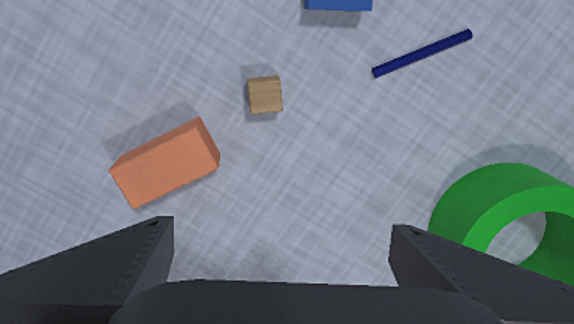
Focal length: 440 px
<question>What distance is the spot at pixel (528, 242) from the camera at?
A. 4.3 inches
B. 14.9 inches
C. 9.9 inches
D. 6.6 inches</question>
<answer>B</answer>
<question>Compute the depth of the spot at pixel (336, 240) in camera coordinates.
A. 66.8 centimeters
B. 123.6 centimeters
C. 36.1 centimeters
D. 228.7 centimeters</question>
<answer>C</answer>
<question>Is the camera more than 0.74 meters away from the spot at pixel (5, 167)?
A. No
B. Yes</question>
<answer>A</answer>
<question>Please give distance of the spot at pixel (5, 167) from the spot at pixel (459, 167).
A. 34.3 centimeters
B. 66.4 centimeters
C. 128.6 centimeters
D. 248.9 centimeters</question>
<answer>A</answer>
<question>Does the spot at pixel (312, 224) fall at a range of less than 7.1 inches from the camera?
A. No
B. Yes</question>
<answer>A</answer>
